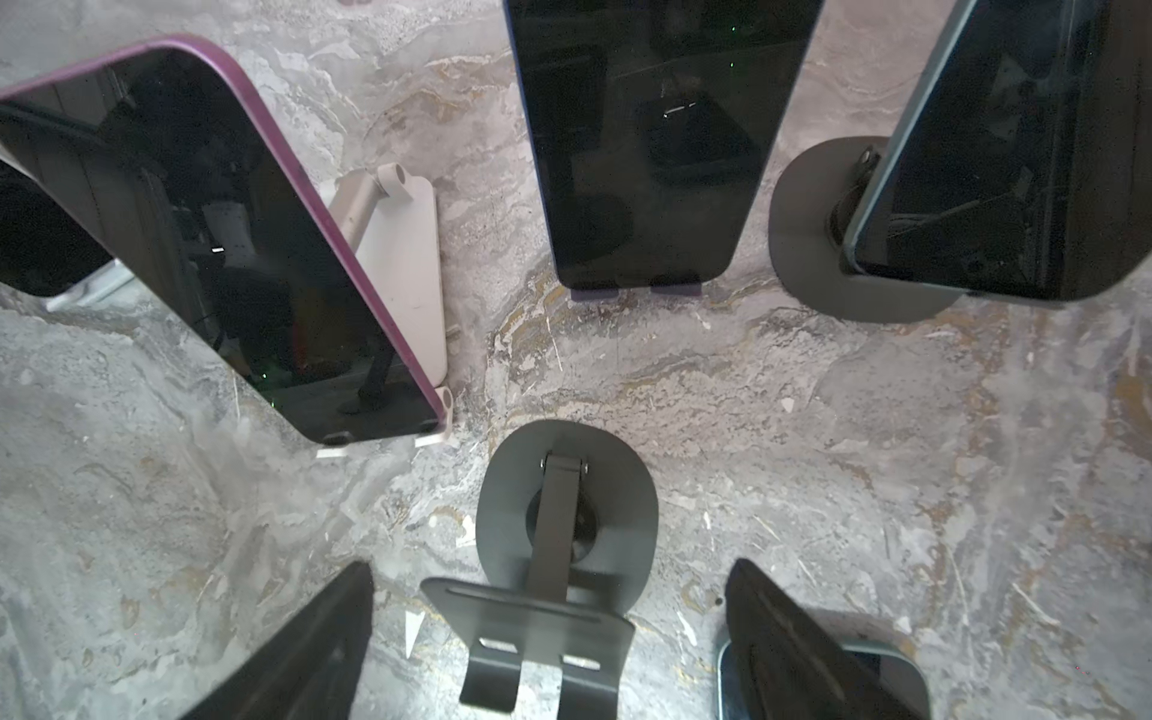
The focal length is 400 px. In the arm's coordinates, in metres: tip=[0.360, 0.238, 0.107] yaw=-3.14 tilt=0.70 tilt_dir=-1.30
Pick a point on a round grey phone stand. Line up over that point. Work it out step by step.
Round grey phone stand: pixel (566, 513)
Going straight down, the gripper lands at: (587, 516)
Offset right in the image ≈ -0.006 m
Offset up in the image ≈ 0.004 m
Image right, in the arm's axes = (cos(yaw), sin(yaw)) = (cos(-3.14), sin(-3.14)) = (-1.000, -0.002)
Image up, in the arm's axes = (-sin(yaw), cos(yaw)) = (0.002, -1.000)
Move = offset right × image right + offset up × image up = -0.006 × (-1.000, -0.002) + 0.004 × (0.002, -1.000) = (0.006, -0.004) m
Target = tip + move = (0.360, 0.238) + (0.006, -0.004) = (0.366, 0.234) m
Distance to move = √(0.006² + (-0.004)²) = 0.007 m
Lined up before the move (within 0.02 m)? 0.007 < 0.02, so yes
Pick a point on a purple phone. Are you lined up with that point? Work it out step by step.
Purple phone: pixel (141, 138)
Going straight down, the gripper lands at: (587, 516)
Offset right in the image ≈ -0.099 m
Offset up in the image ≈ 0.103 m
Image right, in the arm's axes = (cos(yaw), sin(yaw)) = (cos(-3.14), sin(-3.14)) = (-1.000, -0.002)
Image up, in the arm's axes = (-sin(yaw), cos(yaw)) = (0.002, -1.000)
Move = offset right × image right + offset up × image up = -0.099 × (-1.000, -0.002) + 0.103 × (0.002, -1.000) = (0.099, -0.103) m
Target = tip + move = (0.360, 0.238) + (0.099, -0.103) = (0.459, 0.135) m
Distance to move = √(0.099² + (-0.103)²) = 0.143 m
Lined up (within 0.02 m)? 0.143 ≥ 0.02, so no
